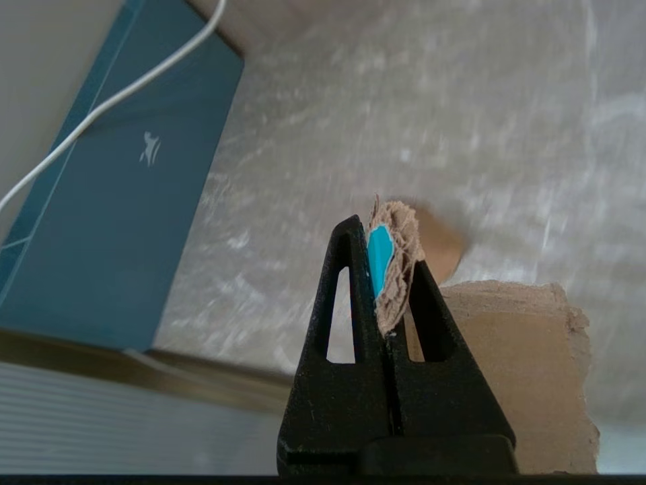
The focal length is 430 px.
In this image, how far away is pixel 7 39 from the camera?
59.4 cm

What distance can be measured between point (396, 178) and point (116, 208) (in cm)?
36.1

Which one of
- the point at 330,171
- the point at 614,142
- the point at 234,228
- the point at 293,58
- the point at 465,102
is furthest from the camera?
the point at 293,58

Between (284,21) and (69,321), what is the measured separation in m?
0.497

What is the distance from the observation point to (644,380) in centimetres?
22.6

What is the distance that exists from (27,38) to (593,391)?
776mm

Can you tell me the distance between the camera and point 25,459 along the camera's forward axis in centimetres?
60.4

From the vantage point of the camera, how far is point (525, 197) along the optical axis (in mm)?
316

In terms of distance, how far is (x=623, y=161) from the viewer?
281 millimetres

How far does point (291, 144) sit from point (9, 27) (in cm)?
43.0

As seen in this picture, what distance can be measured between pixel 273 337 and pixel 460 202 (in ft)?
0.703

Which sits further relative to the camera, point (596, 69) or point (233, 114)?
point (233, 114)

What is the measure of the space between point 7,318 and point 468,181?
1.554 feet

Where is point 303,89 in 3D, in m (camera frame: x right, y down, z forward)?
(-0.027, -0.205, 0.582)

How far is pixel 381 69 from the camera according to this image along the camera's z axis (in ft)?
1.610

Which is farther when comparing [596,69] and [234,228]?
[234,228]

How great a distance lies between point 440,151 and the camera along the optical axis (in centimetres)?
38.6

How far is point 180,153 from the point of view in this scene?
0.637 meters

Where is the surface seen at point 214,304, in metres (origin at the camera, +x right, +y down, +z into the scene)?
(-0.124, 0.071, 0.499)

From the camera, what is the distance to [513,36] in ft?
1.275

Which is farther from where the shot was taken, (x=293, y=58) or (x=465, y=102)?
(x=293, y=58)

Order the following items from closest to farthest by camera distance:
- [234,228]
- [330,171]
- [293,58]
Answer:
[330,171] → [234,228] → [293,58]

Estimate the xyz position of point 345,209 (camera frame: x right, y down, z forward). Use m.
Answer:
(0.022, -0.033, 0.432)
